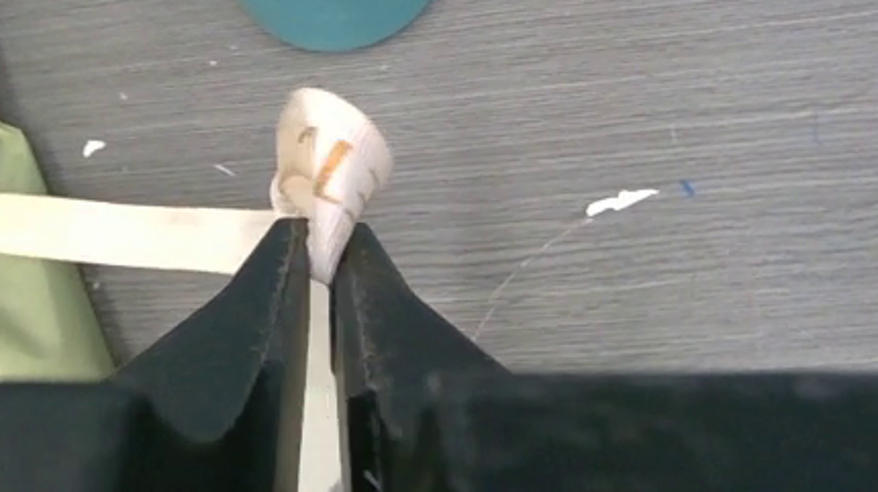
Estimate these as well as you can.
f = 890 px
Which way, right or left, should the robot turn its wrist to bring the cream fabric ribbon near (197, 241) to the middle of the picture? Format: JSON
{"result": "left"}

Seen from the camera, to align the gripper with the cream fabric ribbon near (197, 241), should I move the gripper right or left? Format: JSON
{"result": "left"}

